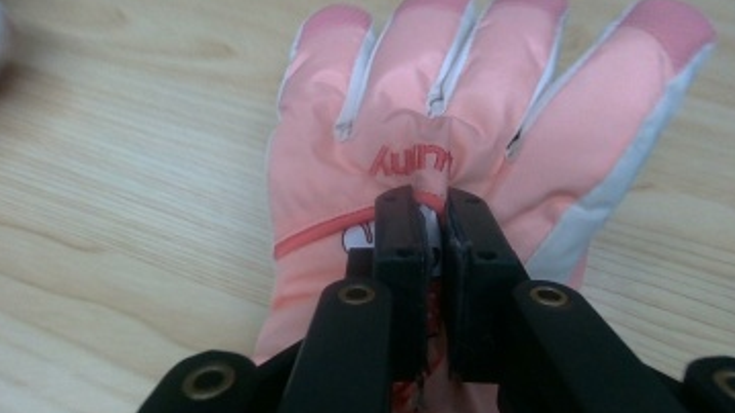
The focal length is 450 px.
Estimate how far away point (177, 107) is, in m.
0.174
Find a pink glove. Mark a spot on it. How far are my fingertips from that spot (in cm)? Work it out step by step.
Where the fingertips would meet: pixel (417, 232), depth ≈ 11.2 cm
Pink glove: pixel (473, 105), depth ≈ 13.6 cm
Ahead = object depth - fingertip depth = 13.6 - 11.2 = 2.4 cm
Right of the fingertips ≈ 1.9 cm
Down from the fingertips ≈ -3.7 cm
Straight-line distance = √(ahead² + right² + down²) = √(2.4² + 1.9² + (-3.7)²) = 4.8 cm
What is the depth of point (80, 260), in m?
0.146
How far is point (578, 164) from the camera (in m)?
0.121
